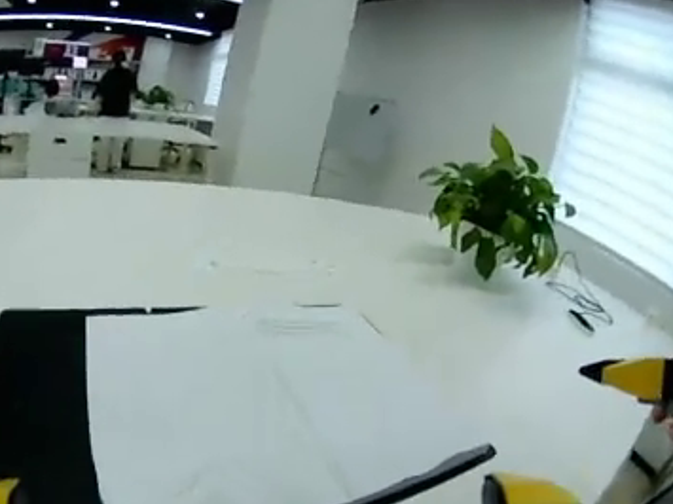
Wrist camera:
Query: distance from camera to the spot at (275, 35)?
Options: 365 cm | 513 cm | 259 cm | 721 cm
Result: 259 cm
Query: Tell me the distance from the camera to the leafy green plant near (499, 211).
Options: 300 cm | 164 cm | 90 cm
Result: 90 cm
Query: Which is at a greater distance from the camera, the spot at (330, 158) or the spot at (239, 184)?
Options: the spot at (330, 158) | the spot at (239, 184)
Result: the spot at (330, 158)
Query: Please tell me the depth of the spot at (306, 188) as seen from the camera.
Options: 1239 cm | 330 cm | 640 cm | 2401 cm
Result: 330 cm
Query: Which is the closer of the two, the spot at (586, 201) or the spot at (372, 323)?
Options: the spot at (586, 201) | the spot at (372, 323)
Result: the spot at (372, 323)
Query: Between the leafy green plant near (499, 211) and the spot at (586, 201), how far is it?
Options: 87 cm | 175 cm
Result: 175 cm
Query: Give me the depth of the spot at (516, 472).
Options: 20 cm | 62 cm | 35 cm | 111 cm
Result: 35 cm
